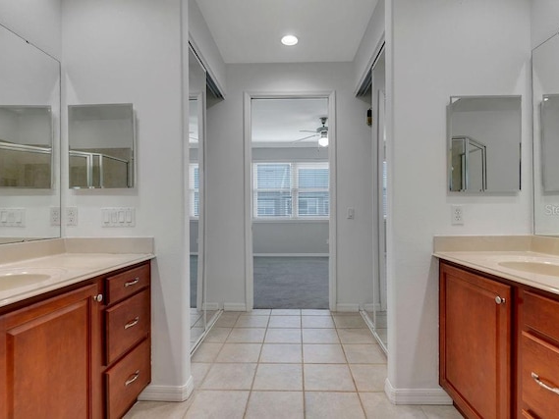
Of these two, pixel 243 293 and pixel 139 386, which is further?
pixel 243 293

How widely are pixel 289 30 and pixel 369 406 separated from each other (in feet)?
9.61

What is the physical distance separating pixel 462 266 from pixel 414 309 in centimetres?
40

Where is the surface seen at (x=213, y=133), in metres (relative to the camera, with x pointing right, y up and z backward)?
(-0.71, 0.82, -3.58)

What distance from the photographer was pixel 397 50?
6.24 ft

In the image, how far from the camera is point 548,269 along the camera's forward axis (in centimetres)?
157

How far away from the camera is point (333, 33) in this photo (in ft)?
9.65

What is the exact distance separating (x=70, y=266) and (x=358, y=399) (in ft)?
5.68

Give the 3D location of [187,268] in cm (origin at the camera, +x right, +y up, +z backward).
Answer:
(-57, -36, -204)

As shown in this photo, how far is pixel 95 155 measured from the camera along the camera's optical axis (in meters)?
2.00

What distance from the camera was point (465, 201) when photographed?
1.91 metres

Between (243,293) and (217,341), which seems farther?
(243,293)

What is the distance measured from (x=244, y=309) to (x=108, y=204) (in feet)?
6.60

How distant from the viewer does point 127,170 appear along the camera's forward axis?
1982 mm

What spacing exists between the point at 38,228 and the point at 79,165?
1.37ft

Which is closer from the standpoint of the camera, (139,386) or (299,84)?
(139,386)

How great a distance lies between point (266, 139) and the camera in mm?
7339

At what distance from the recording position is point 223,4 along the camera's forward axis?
99.6 inches

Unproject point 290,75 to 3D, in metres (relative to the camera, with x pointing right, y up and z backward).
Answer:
(0.12, 1.44, -3.52)

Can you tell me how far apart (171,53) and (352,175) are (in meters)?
2.15

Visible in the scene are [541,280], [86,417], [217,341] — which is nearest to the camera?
[541,280]

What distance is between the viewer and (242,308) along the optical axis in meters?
3.56

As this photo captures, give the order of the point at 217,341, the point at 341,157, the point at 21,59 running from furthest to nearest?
the point at 341,157 > the point at 217,341 > the point at 21,59
